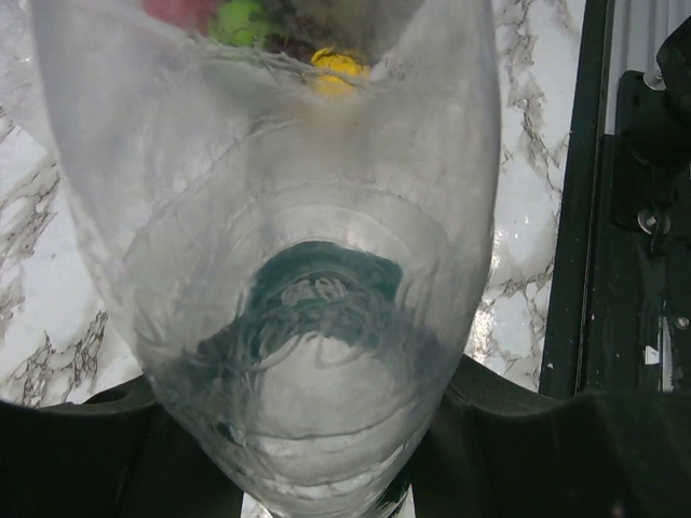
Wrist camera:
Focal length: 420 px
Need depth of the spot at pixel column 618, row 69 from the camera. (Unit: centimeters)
Approximately 47.9 centimeters.
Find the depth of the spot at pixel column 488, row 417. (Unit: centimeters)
Approximately 5.1 centimeters.
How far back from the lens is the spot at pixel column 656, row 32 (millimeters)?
Approximately 497 millimeters.
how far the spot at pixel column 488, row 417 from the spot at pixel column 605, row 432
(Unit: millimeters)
Approximately 20 millimeters.
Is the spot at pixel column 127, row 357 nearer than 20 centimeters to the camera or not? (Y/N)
N.
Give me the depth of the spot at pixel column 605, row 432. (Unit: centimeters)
Approximately 3.2 centimeters.
